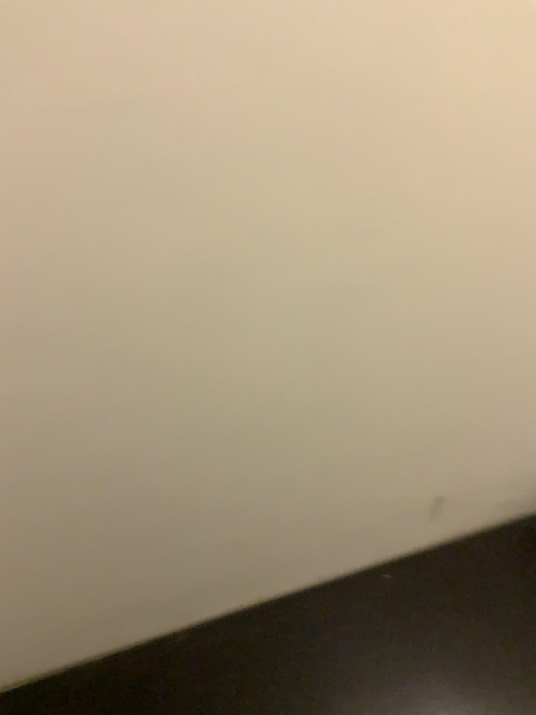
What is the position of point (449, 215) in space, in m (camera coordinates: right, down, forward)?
(0.22, -0.16, 0.71)

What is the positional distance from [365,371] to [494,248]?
9.2 inches

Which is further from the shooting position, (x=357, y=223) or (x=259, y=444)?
(x=259, y=444)

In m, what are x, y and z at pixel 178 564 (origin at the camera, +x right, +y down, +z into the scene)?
(-0.15, 0.37, 1.05)

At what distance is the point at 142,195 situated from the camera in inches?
22.9

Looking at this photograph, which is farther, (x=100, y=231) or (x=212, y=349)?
(x=212, y=349)

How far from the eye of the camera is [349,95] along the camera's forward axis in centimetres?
57

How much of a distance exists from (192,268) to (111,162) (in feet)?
0.48

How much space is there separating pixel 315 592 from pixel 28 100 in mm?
1056

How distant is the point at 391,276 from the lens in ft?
2.44

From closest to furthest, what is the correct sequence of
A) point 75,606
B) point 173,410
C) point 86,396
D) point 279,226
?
point 279,226 → point 86,396 → point 173,410 → point 75,606

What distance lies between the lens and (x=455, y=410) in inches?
38.9

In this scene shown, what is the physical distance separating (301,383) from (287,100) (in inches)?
15.1

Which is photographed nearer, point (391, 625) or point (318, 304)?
point (318, 304)

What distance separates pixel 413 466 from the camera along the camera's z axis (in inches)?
41.8

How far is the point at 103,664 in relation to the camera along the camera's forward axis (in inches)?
45.8

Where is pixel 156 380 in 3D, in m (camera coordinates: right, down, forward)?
(-0.14, 0.04, 0.75)

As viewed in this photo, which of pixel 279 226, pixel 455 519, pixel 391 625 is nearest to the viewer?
pixel 279 226

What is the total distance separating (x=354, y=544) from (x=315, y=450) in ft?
1.17

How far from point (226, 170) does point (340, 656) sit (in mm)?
948

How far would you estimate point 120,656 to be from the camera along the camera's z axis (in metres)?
1.17

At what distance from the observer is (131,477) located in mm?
854

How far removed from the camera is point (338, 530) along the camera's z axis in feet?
3.72
